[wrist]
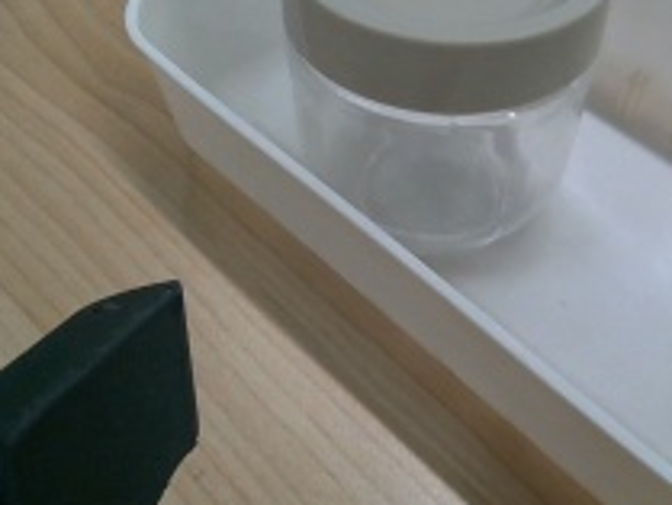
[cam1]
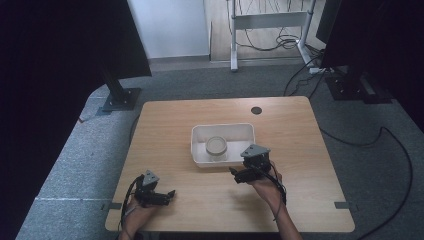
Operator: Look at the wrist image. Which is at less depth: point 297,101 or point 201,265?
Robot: Point 297,101
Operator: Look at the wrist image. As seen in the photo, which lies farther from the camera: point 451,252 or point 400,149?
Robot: Point 451,252
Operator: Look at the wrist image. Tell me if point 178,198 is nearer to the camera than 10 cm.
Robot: No
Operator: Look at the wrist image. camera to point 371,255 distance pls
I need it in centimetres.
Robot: 17 cm
